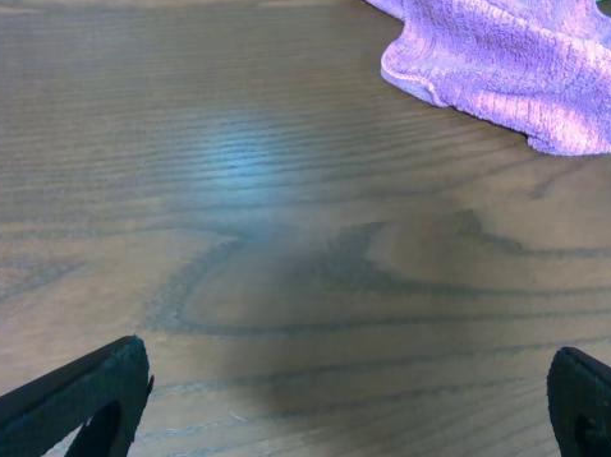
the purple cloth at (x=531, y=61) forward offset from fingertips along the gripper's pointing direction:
193 millimetres
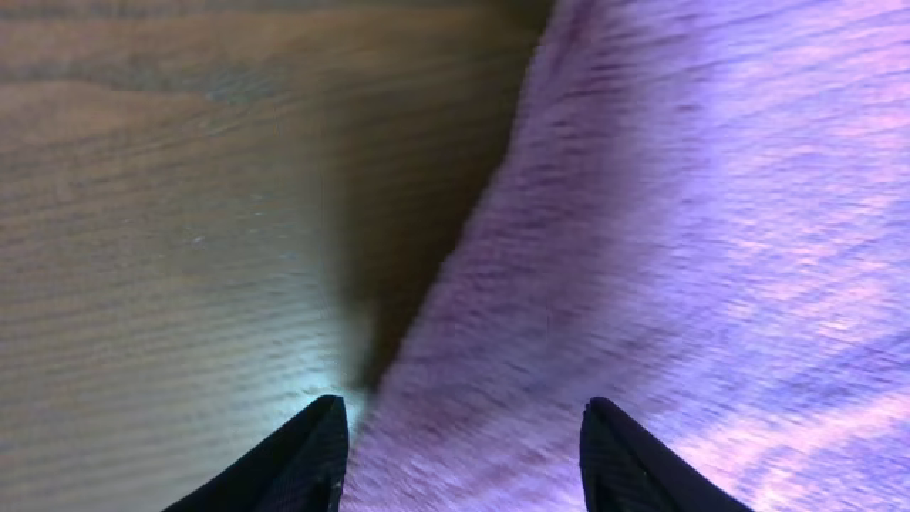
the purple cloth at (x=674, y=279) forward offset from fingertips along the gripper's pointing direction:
45 millimetres
